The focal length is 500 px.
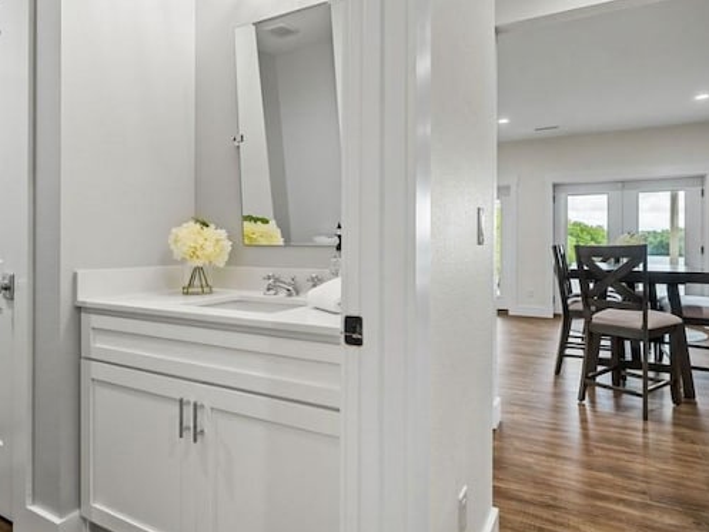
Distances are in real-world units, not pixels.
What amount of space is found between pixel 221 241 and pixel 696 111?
19.9ft

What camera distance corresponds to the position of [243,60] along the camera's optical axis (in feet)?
6.82

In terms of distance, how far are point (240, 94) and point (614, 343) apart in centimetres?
313

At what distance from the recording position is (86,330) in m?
1.68

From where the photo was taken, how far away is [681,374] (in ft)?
11.6

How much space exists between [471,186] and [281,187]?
91 cm

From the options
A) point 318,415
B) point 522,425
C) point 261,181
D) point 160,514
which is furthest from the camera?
point 522,425

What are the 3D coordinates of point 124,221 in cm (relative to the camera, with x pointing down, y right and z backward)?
(-17, -88, -188)

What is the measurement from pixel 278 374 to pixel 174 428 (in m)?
0.46

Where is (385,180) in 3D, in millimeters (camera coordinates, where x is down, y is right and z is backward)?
(-160, 58, -927)

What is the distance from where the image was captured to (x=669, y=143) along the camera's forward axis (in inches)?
254

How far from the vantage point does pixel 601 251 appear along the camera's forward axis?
10.9 ft

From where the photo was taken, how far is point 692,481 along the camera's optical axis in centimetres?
227

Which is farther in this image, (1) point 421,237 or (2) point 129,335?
(2) point 129,335

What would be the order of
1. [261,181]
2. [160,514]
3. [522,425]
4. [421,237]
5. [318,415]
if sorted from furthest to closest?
[522,425] > [261,181] > [160,514] > [318,415] > [421,237]

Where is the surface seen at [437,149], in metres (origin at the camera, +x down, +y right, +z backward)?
(-0.25, 0.18, -1.07)

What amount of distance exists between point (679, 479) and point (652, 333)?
1076mm

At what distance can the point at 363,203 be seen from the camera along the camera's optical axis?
0.95 metres

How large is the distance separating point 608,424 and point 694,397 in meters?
0.92

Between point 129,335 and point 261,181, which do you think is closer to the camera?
point 129,335

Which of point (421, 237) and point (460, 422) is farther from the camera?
point (460, 422)

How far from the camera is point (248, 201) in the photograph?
6.90 feet

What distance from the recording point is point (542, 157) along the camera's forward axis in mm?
7192
